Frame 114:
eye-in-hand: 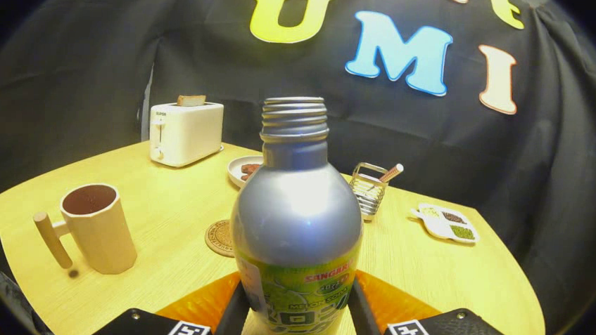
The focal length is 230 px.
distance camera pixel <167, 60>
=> About 86.3 centimetres.
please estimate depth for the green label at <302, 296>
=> About 8.7 centimetres.
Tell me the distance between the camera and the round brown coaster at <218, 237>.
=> About 28.8 centimetres.
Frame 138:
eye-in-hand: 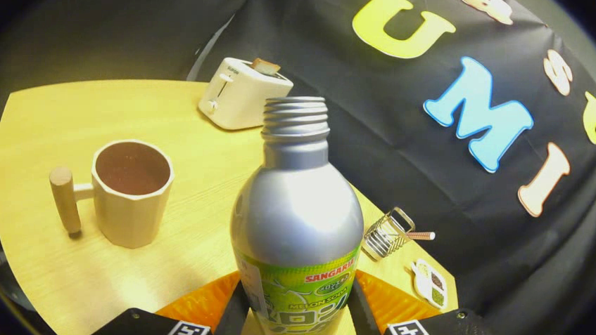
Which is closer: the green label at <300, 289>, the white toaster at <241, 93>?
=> The green label.
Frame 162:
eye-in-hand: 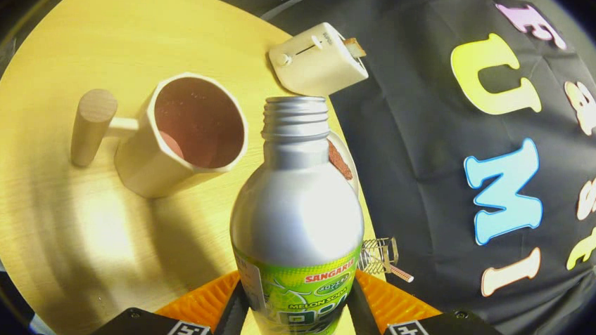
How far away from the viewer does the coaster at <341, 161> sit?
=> About 48.7 centimetres.
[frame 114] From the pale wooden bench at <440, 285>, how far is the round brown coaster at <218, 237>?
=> About 32.7 centimetres.
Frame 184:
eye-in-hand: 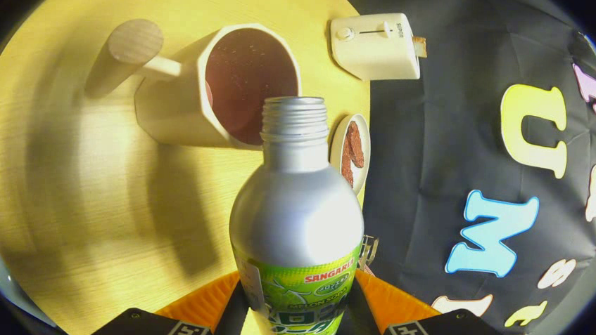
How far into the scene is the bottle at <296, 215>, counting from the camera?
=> About 8.1 centimetres.
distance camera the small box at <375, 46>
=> About 34.1 centimetres.
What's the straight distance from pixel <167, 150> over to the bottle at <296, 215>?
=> About 15.4 centimetres.
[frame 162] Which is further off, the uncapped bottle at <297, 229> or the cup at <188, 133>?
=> The cup.
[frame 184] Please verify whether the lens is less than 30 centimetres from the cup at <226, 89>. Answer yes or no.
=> Yes.
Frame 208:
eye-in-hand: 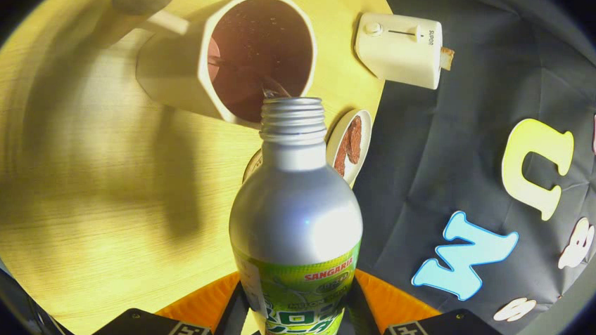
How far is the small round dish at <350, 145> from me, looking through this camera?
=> About 44.4 centimetres.
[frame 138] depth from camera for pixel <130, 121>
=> About 37.9 centimetres.
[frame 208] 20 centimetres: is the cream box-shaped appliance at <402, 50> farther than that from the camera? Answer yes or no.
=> Yes.
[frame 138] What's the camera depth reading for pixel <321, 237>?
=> About 8.1 centimetres.
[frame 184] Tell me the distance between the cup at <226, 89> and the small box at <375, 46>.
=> About 31.1 centimetres.
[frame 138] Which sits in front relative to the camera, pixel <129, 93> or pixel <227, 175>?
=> Pixel <227, 175>.
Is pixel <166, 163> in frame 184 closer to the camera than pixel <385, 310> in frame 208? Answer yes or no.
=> No.
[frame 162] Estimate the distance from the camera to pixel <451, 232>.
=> About 57.2 centimetres.
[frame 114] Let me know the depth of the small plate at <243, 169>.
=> About 52.7 centimetres.
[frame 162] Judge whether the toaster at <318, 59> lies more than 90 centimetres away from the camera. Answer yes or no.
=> No.
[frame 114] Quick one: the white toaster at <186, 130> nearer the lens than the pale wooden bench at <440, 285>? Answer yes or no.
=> No.
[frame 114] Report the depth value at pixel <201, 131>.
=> About 55.3 centimetres.
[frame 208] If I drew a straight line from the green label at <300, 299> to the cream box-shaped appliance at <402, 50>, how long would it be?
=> About 41.7 centimetres.
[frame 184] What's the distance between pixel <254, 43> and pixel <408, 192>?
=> About 65.2 centimetres.
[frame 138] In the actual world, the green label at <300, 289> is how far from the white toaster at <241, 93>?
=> About 45.5 centimetres.
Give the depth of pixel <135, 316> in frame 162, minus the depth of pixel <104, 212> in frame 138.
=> -9.1 centimetres.
